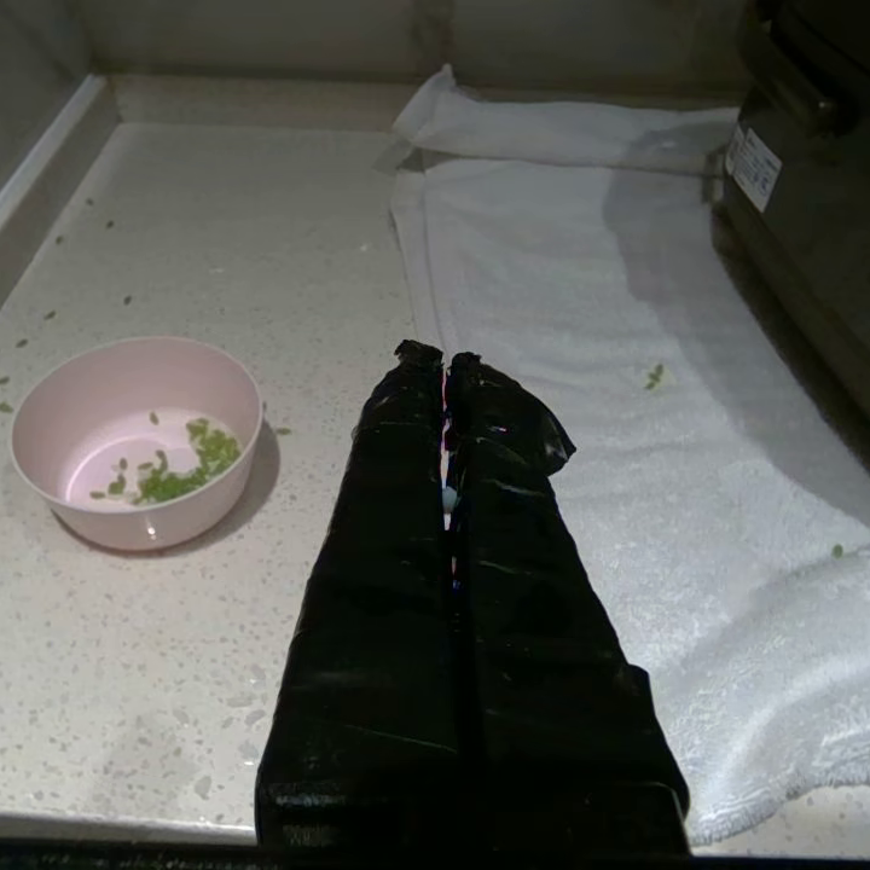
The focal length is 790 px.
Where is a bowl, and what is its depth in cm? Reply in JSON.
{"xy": [110, 409], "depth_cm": 42.3}
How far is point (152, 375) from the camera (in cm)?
42.5
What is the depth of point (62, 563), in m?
0.374
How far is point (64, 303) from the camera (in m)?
0.513
